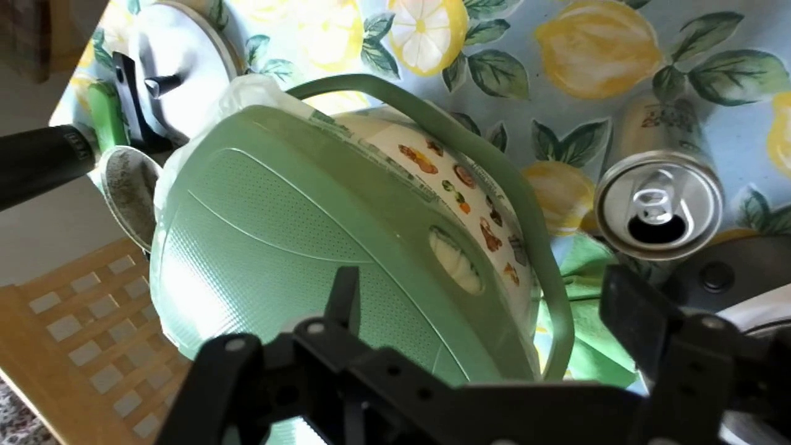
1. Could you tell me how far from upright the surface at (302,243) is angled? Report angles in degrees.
74
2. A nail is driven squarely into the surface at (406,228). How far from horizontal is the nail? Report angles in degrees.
16
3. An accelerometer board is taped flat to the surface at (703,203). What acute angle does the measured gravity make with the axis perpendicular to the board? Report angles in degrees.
12
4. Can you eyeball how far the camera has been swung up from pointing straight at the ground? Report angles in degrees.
38
